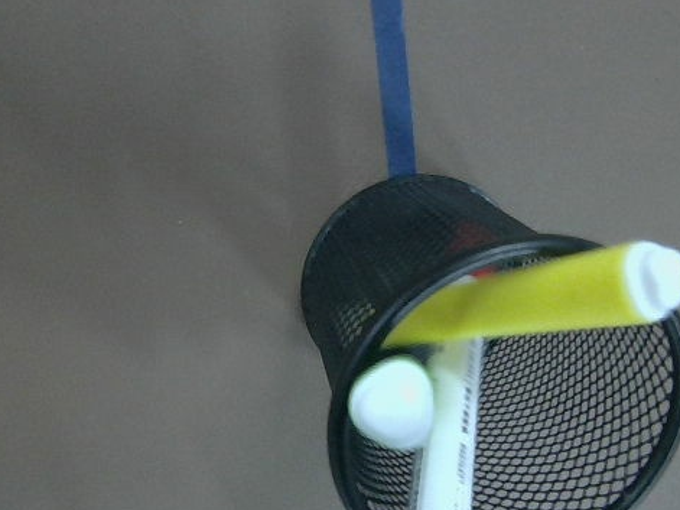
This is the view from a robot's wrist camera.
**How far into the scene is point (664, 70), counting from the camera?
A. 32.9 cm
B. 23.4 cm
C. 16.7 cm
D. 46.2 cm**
B. 23.4 cm

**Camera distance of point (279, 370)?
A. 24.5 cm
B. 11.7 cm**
A. 24.5 cm

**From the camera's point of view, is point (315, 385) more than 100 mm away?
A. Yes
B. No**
A. Yes

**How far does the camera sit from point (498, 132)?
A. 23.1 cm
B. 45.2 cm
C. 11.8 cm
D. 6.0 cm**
A. 23.1 cm

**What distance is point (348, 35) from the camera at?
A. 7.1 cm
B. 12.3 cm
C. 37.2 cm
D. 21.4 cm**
D. 21.4 cm

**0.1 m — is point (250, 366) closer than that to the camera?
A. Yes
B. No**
B. No

